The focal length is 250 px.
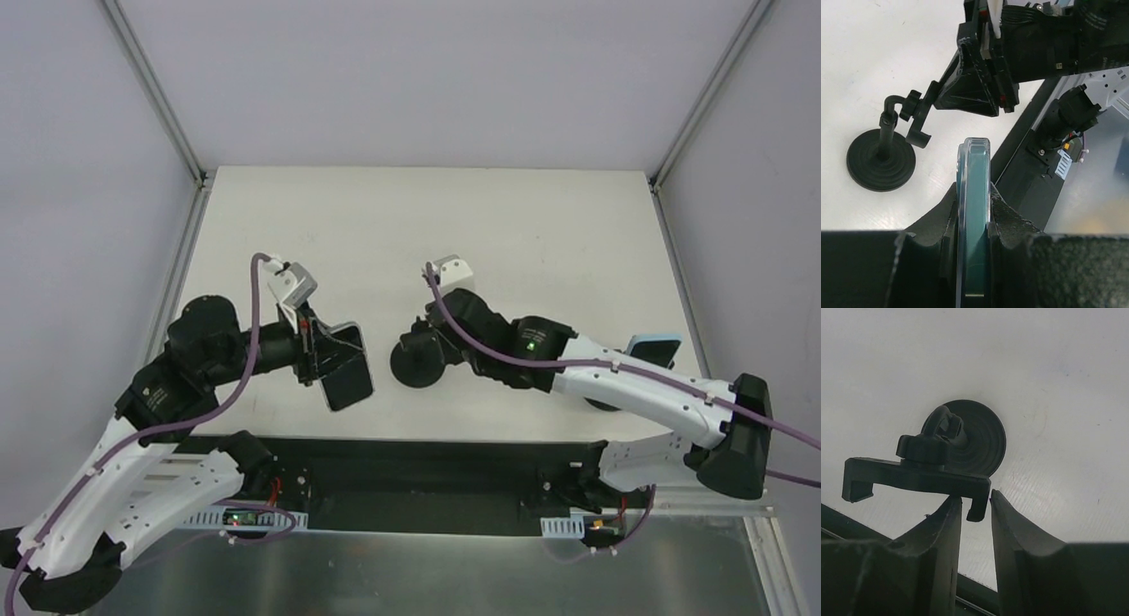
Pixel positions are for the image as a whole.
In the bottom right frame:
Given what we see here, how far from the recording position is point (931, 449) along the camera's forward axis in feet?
0.424

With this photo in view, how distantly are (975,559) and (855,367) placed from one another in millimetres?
303

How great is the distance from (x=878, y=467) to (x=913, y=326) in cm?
28.0

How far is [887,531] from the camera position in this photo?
33.3 cm

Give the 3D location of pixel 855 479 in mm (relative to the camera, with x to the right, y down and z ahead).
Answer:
(-62, 9, 129)

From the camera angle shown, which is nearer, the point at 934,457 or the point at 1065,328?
the point at 934,457

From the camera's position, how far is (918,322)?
0.337 m

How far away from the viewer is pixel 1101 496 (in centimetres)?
32.6

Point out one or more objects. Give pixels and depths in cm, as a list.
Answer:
- stand [977,445]: 32.3 cm

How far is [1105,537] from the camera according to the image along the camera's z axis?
325mm

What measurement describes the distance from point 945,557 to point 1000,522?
0.024m

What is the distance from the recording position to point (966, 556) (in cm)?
33.0

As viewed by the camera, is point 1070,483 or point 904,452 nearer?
point 904,452

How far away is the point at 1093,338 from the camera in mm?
331

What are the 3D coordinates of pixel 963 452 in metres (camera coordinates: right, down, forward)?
(-0.014, -0.012, 0.323)

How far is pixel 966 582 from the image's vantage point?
1.083 feet

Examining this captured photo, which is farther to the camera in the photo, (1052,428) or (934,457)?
(1052,428)

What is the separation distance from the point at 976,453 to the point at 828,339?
0.829 ft
